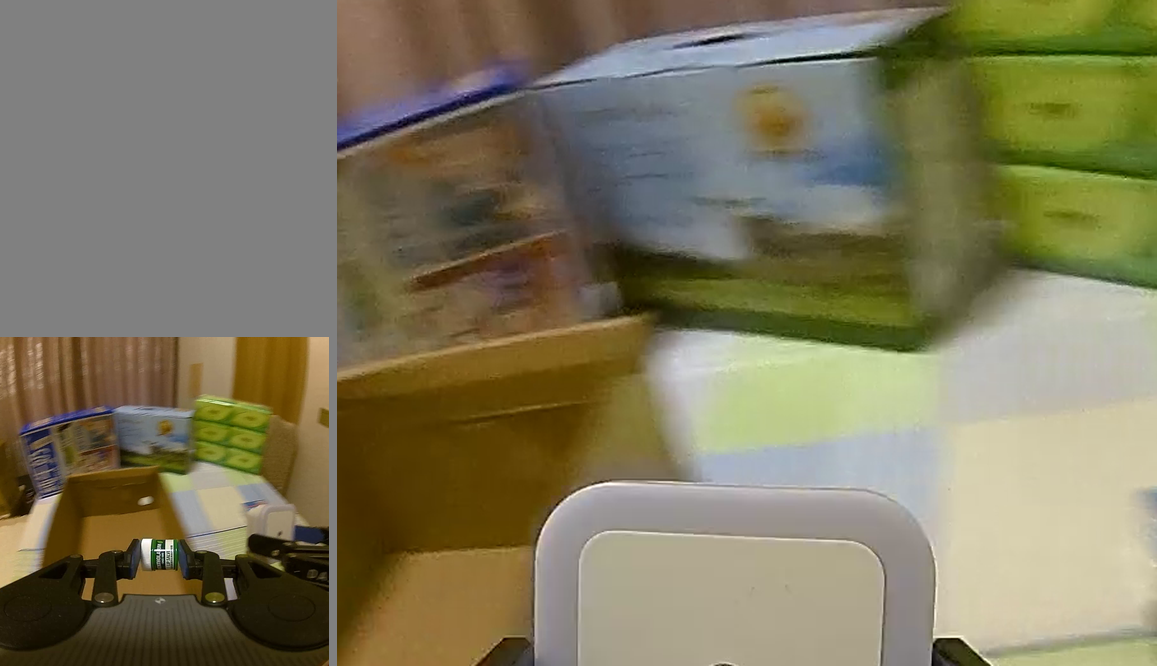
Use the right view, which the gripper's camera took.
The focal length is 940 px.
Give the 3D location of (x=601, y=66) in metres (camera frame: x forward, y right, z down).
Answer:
(0.680, -0.106, -0.198)

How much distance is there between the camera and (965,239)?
0.652 meters

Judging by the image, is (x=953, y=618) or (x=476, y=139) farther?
(x=476, y=139)

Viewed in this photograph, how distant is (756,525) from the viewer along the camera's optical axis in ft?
0.395

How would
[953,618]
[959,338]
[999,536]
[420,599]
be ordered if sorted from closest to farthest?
[953,618], [999,536], [420,599], [959,338]

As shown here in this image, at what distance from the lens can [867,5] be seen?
1.446 metres

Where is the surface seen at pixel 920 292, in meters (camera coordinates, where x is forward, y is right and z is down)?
(0.605, 0.111, -0.027)

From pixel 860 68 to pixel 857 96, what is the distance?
0.058 feet

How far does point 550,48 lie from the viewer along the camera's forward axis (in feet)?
4.944

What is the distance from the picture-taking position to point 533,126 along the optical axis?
0.594 metres

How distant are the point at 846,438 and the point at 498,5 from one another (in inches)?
46.11

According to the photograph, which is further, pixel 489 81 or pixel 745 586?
pixel 489 81

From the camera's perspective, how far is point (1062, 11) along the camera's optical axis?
0.560 metres

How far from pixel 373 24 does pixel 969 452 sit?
1442 millimetres

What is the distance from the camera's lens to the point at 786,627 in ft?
0.388

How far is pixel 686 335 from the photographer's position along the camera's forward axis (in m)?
0.718

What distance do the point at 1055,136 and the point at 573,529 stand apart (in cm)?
56.4

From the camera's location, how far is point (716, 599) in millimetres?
120

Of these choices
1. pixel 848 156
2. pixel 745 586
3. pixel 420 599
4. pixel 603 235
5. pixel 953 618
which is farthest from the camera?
pixel 603 235

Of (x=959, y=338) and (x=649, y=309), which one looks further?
(x=649, y=309)

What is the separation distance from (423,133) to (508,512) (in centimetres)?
25.0

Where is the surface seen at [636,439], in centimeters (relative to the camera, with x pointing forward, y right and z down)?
(41.7, -4.9, 4.7)
